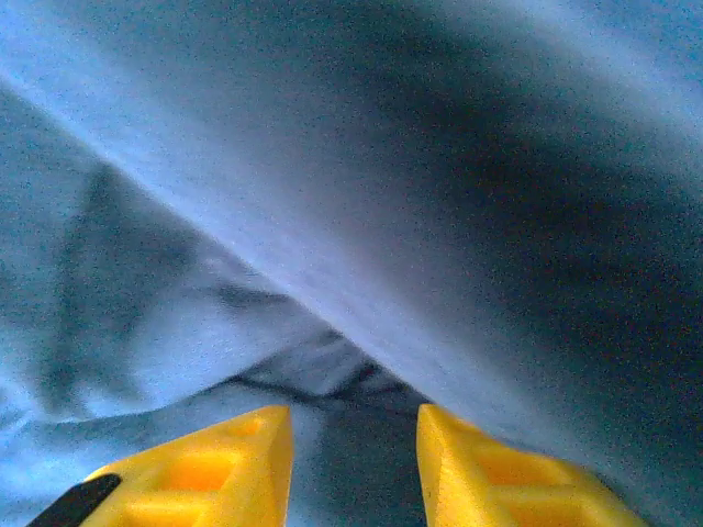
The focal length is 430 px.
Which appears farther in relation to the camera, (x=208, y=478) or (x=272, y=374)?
(x=272, y=374)

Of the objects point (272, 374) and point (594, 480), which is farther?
point (272, 374)

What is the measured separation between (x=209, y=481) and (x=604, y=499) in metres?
0.06

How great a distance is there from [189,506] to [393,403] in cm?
7.4

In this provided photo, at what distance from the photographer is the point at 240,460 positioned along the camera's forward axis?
68 millimetres

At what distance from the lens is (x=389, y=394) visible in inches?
4.82

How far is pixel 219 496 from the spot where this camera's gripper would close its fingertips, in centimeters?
3.9

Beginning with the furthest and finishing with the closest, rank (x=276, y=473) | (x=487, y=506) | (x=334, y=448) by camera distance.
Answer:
(x=334, y=448)
(x=276, y=473)
(x=487, y=506)

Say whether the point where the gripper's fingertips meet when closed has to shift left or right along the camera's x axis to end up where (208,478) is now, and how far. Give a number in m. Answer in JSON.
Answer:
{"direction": "left", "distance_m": 0.025}

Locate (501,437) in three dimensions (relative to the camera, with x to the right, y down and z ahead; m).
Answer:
(0.026, 0.029, 0.073)

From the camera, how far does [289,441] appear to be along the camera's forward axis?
3.54 inches

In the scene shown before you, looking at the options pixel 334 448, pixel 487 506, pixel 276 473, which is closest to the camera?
pixel 487 506

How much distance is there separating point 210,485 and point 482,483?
0.04m

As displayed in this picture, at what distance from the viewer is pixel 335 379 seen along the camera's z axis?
12.5 centimetres

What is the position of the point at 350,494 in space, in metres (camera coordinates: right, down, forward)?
(0.001, 0.063, 0.118)

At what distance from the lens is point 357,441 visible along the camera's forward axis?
0.401 ft

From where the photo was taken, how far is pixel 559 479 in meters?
0.06

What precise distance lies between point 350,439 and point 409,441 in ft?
0.05

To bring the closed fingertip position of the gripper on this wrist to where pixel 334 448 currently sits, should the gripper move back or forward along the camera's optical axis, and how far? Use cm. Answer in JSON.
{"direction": "forward", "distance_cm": 2.9}

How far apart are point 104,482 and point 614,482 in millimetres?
72

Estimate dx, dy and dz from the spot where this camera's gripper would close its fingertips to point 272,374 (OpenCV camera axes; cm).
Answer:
(-2.3, -0.2, 3.6)

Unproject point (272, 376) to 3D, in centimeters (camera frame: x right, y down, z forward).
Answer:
(-2.2, 3.3, 12.9)

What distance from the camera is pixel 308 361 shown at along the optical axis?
127mm

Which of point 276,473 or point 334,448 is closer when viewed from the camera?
point 276,473

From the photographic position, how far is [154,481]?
0.06 m

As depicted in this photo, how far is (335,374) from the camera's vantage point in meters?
0.12
